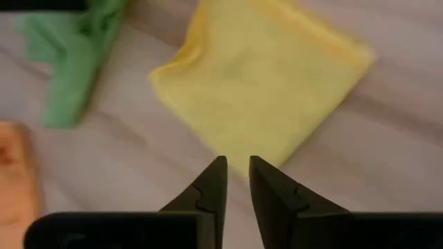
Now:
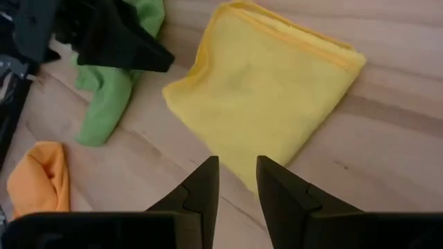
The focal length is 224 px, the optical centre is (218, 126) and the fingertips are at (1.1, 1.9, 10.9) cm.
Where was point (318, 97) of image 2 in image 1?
[323, 95]
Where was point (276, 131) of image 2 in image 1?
[277, 127]
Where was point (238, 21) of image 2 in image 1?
out of view
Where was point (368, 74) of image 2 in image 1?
[374, 72]
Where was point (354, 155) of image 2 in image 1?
[353, 153]
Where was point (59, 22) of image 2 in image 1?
out of view
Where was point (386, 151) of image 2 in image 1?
[383, 150]
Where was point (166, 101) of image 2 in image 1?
[153, 86]
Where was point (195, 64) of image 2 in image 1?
[186, 45]
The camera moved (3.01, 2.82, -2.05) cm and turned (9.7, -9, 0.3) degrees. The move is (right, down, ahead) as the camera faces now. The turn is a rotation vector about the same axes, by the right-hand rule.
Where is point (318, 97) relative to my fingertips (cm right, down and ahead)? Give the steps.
Same point in image 1: (323, 95)
Lens distortion: small
Corrected for the turn = (323, 95) rotated by (-9.7, 9, -0.3) degrees = (368, 131)
Shift in x = 368 − 318 = 50 px
Pixels from centre = 368 − 218 = 150 px
Depth = (focal length × move right − pixels from centre × move ahead) ÷ shift = (224 × 3.01 − 150 × (-2.05)) ÷ 50 = (674.24 − (-307.5)) ÷ 50 = 981.74 ÷ 50 = 19.6 cm
Right of the camera = (x − centre x) × depth ÷ focal length = (318 − 218) × 19.6 ÷ 224 = 8.8 cm
Down from the camera = (y − centre y) × depth ÷ focal length = (97 − 126) × 19.6 ÷ 224 = -2.5 cm
From the fingertips = (right, down, depth) − fingertips = (8.8, -2.5, 19.6) − (1.1, 1.9, 10.9) = (7.7, -4.4, 8.7) cm
Is that point where the fingertips would close? no
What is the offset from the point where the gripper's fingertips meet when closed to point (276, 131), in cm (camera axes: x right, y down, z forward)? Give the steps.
Same point in image 1: (277, 127)
Lens distortion: small
Corrected for the turn = (277, 127) rotated by (-9.7, 9, -0.3) degrees = (318, 166)
Shift in x = 318 − 276 = 42 px
Pixels from centre = 318 − 218 = 100 px
Depth = (focal length × move right − pixels from centre × move ahead) ÷ shift = (224 × 3.01 − 100 × (-2.05)) ÷ 42 = (674.24 − (-205)) ÷ 42 = 879.24 ÷ 42 = 20.9 cm
Right of the camera = (x − centre x) × depth ÷ focal length = (276 − 218) × 20.9 ÷ 224 = 5.4 cm
Down from the camera = (y − centre y) × depth ÷ focal length = (131 − 126) × 20.9 ÷ 224 = 0.5 cm
From the fingertips = (right, down, depth) − fingertips = (5.4, 0.5, 20.9) − (1.1, 1.9, 10.9) = (4.3, -1.4, 10.0) cm
Is that point where the fingertips would close? no
